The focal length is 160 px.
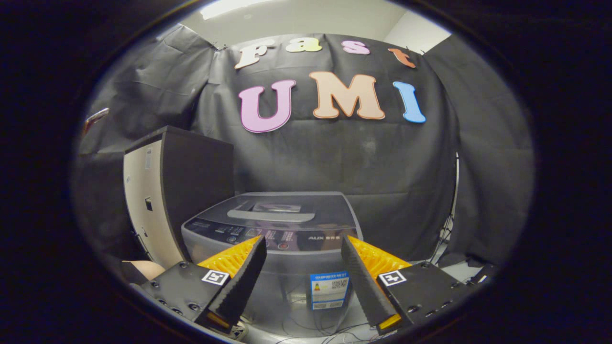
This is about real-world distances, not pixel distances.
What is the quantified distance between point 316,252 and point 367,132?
0.606 metres

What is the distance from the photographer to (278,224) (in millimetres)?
274

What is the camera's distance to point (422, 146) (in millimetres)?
607

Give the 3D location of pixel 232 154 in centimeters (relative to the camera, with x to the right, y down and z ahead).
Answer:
(-27.8, -9.9, 50.4)

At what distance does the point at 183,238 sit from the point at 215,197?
197 mm

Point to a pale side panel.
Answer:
(148, 181)

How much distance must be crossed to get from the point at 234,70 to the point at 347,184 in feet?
3.258

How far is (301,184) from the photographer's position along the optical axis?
66.5cm

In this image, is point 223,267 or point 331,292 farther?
point 331,292

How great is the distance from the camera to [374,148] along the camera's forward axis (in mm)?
628

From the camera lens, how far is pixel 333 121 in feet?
2.045

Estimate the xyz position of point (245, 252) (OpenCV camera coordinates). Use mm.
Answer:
(-53, 70, 106)

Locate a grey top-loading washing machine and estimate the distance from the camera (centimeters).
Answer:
(282,224), 27.3 centimeters

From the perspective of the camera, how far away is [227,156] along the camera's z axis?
18.60 inches

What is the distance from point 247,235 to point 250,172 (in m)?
0.513

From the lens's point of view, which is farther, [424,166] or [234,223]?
[424,166]

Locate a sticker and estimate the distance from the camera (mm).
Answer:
[329,290], 181 mm

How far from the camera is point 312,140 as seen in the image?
643 mm

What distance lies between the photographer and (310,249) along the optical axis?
19.1 cm

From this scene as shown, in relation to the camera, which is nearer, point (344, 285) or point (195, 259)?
point (344, 285)
